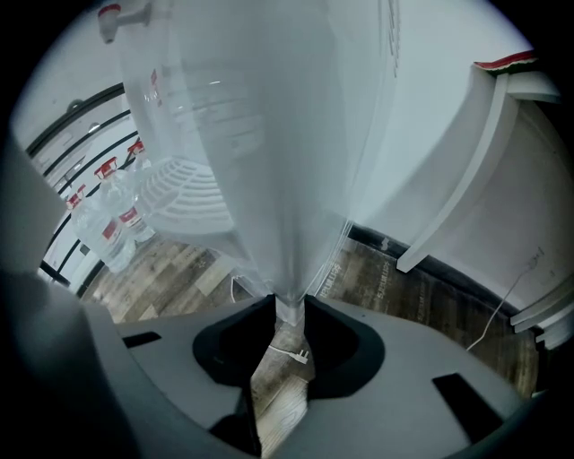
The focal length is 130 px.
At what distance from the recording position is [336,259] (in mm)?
519

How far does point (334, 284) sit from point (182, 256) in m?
0.69

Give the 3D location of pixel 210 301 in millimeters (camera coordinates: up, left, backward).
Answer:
(-257, 290, -425)

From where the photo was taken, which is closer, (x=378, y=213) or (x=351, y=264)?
(x=378, y=213)

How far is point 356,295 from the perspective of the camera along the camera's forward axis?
1.388 ft

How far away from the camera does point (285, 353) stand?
32.2cm

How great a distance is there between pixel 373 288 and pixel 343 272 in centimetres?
12.9

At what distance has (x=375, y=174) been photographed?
1.168ft

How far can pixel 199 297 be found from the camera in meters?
0.43

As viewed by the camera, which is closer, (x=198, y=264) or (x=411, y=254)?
(x=411, y=254)

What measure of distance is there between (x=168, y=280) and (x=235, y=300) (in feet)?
1.19

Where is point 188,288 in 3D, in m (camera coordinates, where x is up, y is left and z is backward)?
(-0.230, 0.410, -0.455)

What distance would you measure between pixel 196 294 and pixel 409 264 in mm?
838

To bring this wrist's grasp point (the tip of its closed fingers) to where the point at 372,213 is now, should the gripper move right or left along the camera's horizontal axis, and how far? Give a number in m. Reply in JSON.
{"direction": "right", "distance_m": 0.313}

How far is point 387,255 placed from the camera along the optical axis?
0.51 meters

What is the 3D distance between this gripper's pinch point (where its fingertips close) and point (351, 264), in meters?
0.48

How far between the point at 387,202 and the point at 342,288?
13.28 inches

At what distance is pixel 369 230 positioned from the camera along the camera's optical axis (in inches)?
19.38

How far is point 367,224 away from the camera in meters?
0.48

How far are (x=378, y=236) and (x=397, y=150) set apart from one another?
325mm

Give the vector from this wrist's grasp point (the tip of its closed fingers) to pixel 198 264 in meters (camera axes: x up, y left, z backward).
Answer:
(-0.089, 0.395, -0.421)

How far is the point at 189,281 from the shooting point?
1.560ft

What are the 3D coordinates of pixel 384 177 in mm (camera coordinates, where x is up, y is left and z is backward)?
(168, -290, -343)

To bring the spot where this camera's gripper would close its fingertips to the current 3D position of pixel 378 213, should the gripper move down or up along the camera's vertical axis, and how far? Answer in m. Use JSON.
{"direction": "up", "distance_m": 0.119}
